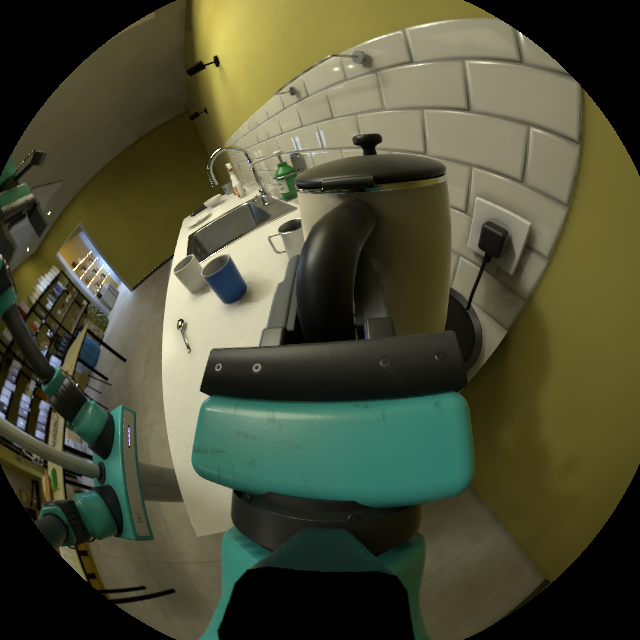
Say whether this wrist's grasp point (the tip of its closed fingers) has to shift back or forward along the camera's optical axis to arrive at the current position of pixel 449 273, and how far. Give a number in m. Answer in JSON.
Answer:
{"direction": "forward", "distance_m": 0.024}

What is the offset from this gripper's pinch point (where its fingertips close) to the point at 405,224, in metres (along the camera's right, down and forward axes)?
(0.041, -0.027, -0.021)

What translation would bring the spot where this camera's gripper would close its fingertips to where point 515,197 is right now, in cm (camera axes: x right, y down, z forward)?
(22.8, -12.0, 1.7)

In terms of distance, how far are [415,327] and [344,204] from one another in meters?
0.113

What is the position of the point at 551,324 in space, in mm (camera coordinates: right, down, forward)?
(334, 7, 172)

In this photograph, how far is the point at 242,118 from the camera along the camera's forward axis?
2.125ft

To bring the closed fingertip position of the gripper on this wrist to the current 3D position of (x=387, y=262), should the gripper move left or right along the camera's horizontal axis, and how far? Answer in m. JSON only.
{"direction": "right", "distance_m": 0.034}

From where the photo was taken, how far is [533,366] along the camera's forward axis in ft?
0.741

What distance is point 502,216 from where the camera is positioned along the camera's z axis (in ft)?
0.557

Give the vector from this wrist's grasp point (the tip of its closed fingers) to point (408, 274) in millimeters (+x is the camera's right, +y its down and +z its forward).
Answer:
(50, -2, 1)

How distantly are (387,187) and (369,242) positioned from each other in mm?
35

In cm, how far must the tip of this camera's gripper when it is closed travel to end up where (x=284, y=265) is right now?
41.3

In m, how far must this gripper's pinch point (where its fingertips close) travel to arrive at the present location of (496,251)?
0.228

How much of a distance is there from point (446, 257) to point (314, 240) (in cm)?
11.4

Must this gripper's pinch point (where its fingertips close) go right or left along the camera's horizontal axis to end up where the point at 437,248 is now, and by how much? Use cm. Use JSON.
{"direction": "right", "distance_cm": 7.1}

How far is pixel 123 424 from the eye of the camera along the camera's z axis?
43.4 cm

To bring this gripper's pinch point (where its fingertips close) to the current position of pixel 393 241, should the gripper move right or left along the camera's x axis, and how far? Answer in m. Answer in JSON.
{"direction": "right", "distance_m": 0.035}

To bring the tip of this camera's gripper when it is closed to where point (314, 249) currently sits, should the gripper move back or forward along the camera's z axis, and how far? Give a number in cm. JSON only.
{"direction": "back", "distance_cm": 5.3}

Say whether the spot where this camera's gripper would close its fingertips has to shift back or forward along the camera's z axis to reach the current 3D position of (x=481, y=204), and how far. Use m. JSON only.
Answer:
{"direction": "forward", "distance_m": 0.060}

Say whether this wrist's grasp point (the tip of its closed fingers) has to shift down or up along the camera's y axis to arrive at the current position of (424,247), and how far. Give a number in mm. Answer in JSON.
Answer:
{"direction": "up", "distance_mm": 18}
